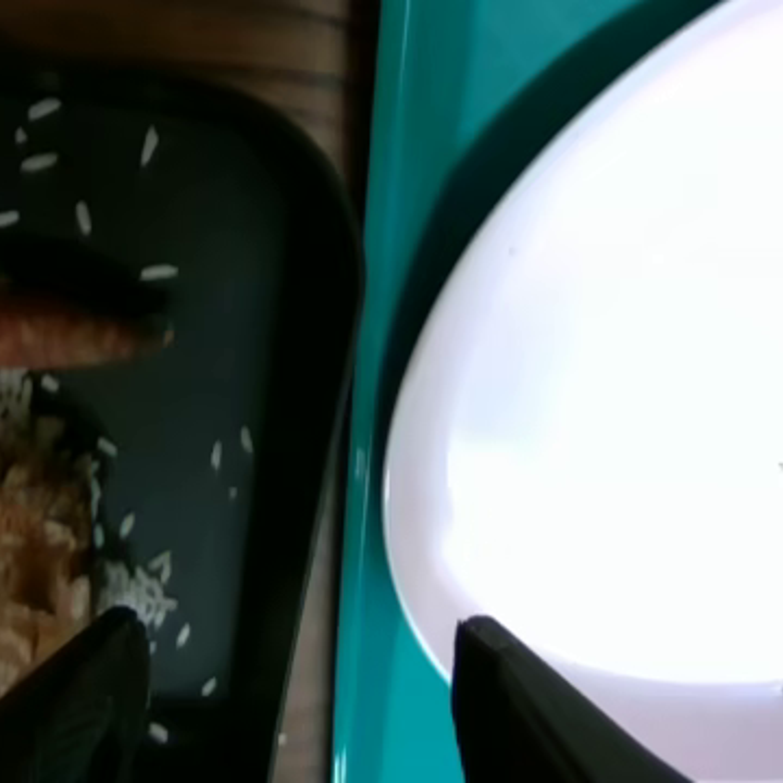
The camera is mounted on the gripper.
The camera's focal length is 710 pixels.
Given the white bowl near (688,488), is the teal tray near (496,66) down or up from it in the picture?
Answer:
up
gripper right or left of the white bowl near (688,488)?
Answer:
left
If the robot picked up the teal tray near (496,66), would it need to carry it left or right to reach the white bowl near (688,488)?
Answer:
right
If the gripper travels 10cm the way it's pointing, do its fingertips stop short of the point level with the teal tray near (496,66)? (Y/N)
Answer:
N
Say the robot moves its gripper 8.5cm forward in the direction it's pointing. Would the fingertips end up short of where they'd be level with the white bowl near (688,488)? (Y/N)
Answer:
N
